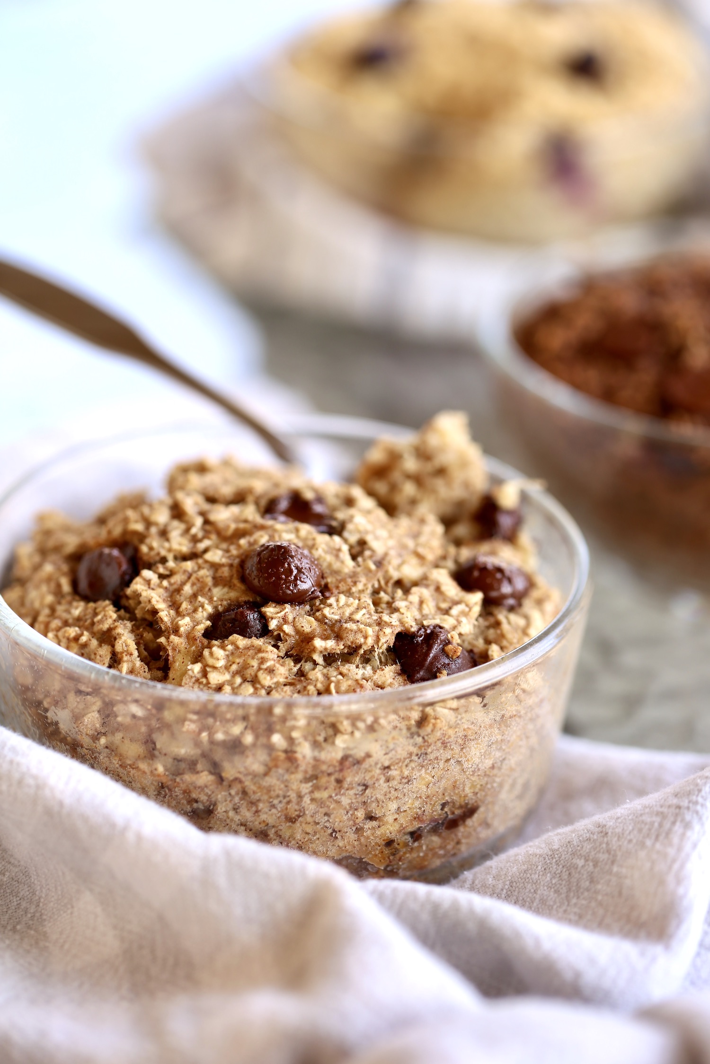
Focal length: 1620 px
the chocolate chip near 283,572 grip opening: 0.014 m
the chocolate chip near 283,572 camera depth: 0.279 m
